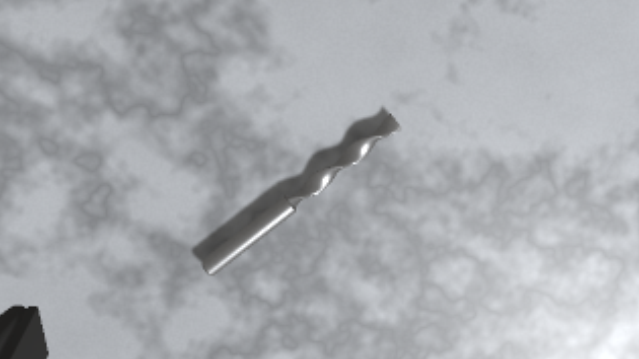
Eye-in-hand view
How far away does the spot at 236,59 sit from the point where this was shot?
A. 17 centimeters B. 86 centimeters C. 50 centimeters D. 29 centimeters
A.
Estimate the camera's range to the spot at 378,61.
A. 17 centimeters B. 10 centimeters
A.
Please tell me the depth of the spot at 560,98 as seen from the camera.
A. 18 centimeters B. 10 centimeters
A.
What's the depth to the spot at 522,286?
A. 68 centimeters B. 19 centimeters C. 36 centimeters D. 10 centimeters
B.
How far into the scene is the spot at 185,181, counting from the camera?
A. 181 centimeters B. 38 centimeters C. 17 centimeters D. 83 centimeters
C.
